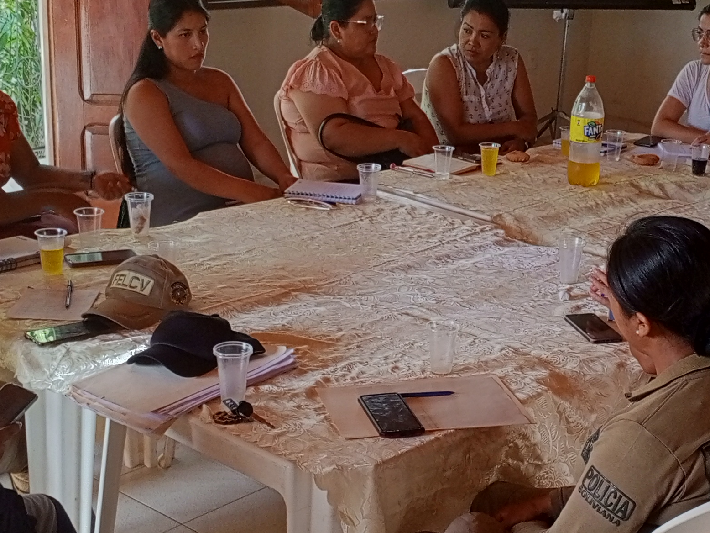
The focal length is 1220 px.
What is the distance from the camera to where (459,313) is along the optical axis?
237 centimetres

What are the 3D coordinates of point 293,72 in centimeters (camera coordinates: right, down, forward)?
(-20, -64, 408)

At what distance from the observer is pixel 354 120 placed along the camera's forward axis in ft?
13.2

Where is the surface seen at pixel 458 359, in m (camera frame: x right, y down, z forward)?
(0.18, 0.16, 2.13)

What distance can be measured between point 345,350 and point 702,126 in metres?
2.60

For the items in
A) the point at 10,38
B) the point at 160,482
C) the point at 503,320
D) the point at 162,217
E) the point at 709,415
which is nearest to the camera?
the point at 709,415

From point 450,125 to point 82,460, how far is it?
2.44 m

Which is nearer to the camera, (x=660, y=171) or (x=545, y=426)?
(x=545, y=426)

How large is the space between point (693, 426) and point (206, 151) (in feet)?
8.05

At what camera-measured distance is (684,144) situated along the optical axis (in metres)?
3.98

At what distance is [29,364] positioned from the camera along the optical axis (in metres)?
2.14

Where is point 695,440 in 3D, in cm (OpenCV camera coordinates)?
(44, 22, 155)

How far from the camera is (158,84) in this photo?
3.65 meters

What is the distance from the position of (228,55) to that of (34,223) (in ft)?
7.25

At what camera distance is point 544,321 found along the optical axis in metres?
2.33

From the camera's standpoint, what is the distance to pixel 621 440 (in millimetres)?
1553

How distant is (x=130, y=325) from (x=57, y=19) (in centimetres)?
274

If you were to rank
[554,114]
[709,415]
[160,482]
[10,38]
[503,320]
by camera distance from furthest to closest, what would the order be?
[554,114], [10,38], [160,482], [503,320], [709,415]

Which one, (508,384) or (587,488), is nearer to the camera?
(587,488)

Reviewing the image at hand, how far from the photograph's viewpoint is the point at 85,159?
15.8 ft

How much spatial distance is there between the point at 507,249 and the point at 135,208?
85cm

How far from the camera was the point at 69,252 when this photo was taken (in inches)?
105

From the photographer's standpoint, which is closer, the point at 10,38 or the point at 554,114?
the point at 10,38
